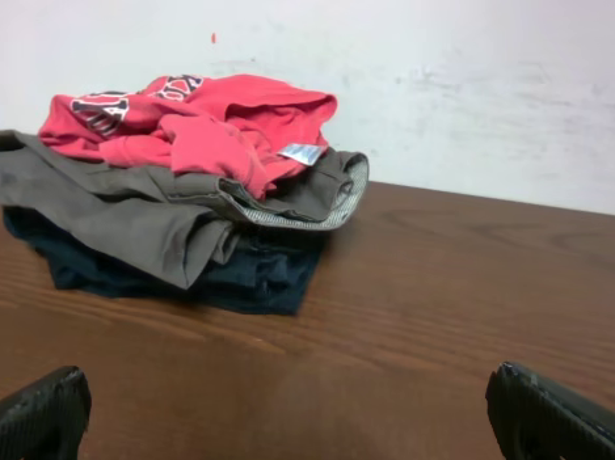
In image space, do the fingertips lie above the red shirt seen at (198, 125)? no
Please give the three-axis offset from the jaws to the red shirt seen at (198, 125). left 0.061 meters; up 0.014 meters; forward 0.217 meters
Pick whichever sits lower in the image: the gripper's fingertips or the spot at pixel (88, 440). the spot at pixel (88, 440)
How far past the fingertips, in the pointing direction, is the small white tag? approximately 0.304 meters
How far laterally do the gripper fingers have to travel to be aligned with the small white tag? right 0.012 meters
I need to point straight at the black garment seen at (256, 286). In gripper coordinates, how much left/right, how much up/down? left 0.026 meters; down 0.108 meters
